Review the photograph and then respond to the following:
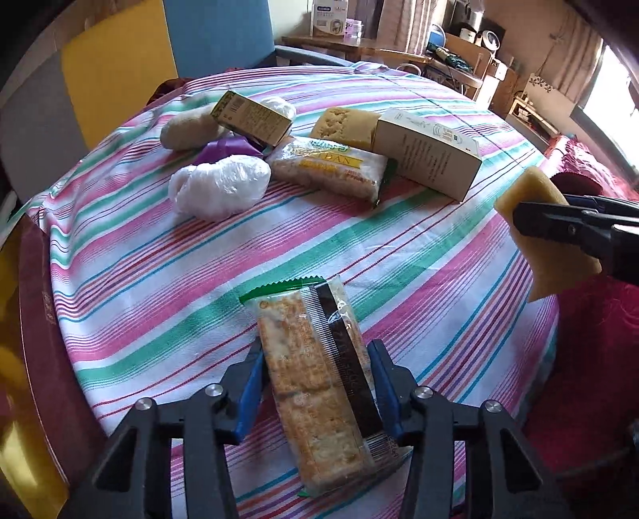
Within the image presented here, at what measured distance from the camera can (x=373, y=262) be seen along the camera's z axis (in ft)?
0.51

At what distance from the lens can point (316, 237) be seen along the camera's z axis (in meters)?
0.16

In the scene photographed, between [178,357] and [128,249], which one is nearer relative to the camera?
[178,357]

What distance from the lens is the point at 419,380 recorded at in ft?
0.38

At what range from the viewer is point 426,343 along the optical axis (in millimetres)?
127

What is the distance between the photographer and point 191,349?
0.389 ft

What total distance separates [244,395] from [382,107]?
38.7 centimetres

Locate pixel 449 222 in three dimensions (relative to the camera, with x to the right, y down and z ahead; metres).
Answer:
(0.109, -0.047, 0.179)

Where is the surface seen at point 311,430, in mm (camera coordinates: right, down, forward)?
(-2, 62, 87)

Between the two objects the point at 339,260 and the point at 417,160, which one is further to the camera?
the point at 417,160

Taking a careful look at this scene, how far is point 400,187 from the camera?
0.20 metres

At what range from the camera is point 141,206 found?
171mm

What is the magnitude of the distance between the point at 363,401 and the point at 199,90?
459mm

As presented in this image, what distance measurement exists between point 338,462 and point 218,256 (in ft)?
0.44

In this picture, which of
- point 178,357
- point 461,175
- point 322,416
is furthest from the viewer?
point 461,175

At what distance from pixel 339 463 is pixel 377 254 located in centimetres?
12.5

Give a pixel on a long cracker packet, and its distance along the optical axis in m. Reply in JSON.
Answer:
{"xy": [320, 383], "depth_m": 0.097}

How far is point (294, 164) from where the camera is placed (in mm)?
174
